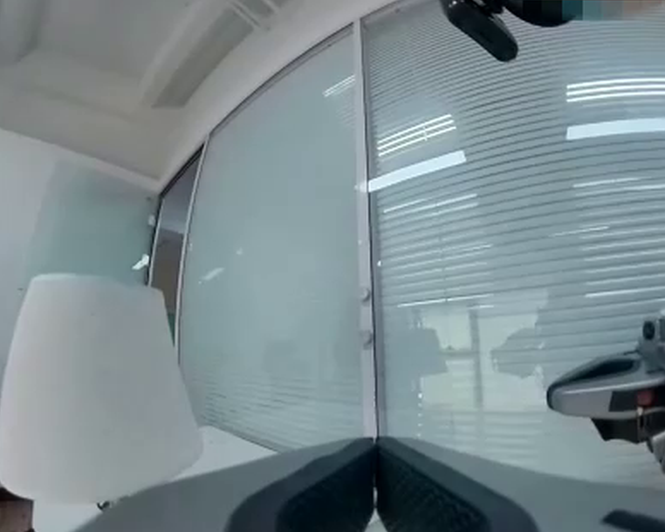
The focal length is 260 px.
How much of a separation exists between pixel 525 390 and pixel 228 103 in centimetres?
206.9

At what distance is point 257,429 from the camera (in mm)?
759

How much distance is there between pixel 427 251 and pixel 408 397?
1.068 ft

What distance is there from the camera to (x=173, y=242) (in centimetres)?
198.8

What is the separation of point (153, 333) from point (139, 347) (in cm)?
2.9

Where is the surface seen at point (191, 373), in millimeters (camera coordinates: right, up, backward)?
(-702, -492, -1127)

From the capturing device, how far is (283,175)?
3.158ft

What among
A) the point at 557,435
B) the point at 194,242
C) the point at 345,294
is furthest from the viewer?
the point at 194,242

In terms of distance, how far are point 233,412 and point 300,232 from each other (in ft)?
2.307

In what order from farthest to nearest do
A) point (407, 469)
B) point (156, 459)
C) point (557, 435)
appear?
1. point (557, 435)
2. point (156, 459)
3. point (407, 469)

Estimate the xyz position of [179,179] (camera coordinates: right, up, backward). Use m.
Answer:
(-1.286, 0.751, -2.066)

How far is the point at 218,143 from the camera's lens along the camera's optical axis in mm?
1526

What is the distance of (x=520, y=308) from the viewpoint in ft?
1.307

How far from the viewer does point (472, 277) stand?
47.3 cm

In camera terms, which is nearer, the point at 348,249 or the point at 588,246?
the point at 588,246

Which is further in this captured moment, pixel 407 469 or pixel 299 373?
pixel 299 373

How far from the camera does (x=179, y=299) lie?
1363mm

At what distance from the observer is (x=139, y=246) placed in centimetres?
189.8

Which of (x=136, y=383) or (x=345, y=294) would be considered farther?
(x=345, y=294)

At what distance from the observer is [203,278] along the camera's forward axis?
1209 millimetres

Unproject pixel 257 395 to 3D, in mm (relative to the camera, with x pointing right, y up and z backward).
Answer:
(-261, -424, -791)

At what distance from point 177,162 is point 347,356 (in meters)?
2.246

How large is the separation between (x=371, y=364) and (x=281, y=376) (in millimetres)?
335
